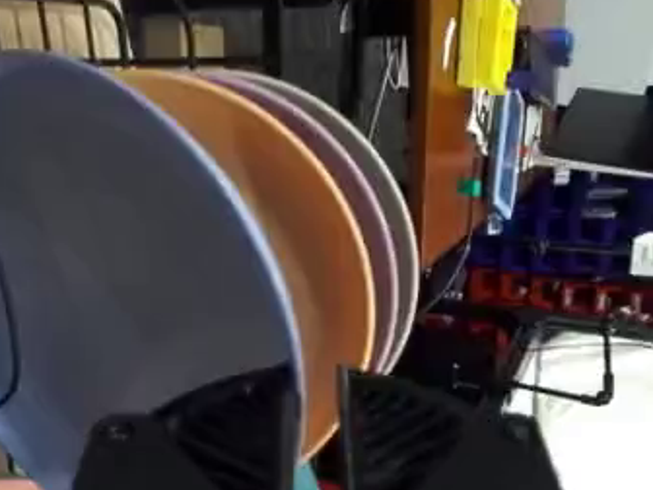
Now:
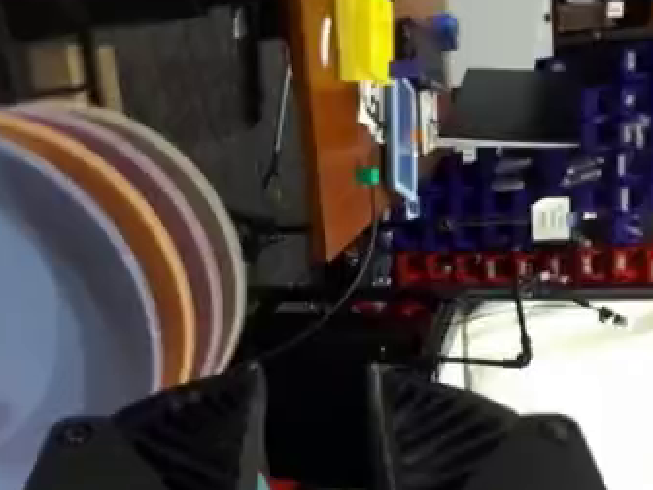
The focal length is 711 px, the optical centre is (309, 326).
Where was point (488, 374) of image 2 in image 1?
[561, 407]
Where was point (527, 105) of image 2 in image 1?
[634, 132]
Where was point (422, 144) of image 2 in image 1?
[524, 160]
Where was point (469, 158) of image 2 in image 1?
[562, 180]
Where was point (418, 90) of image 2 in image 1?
[527, 104]
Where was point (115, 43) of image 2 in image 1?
[226, 24]
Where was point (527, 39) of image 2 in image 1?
[642, 64]
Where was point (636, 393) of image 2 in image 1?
out of view
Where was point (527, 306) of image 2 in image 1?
[613, 342]
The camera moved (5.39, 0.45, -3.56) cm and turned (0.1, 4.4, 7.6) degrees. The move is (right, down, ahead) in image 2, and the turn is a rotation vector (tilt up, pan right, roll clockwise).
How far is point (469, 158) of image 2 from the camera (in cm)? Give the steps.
Same point in image 1: (562, 180)
Lens distortion: small
Without the rotation = (562, 180) rotated by (-0.1, -4.4, -7.6) degrees = (481, 157)
Parallax in x = 481 - 469 = 12 px
Pixels from centre = 481 - 309 = 172 px
Depth = (focal length · move right - pixels from centre · move ahead) / parallax = (711 · 5.39 - 172 · (-3.56)) / 12 = (3832.29 - (-612.32)) / 12 = 4444.61 / 12 = 370.4 cm
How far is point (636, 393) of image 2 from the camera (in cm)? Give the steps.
Same point in image 1: out of view, so can't triangulate
Estimated depth ≈ 226.4 cm
